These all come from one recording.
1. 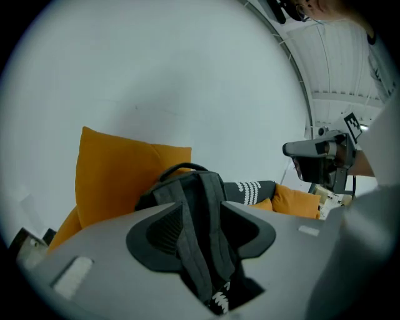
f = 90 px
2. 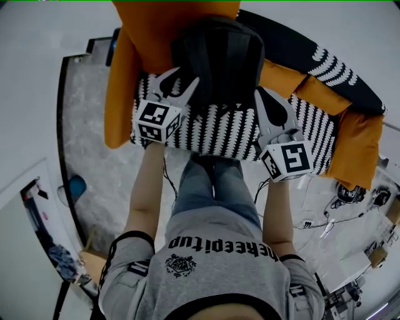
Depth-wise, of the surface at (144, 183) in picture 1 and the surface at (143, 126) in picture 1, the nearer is the surface at (144, 183) in picture 1.
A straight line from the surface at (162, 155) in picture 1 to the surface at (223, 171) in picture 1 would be 13.9 in long.
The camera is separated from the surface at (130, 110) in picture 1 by 10.5 in.
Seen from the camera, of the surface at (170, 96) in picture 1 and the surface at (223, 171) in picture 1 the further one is the surface at (223, 171) in picture 1.
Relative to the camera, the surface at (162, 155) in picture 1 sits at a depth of 11.6 in.
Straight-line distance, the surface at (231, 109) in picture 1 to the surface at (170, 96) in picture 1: 12.6 in.
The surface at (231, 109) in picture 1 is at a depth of 18.2 in.
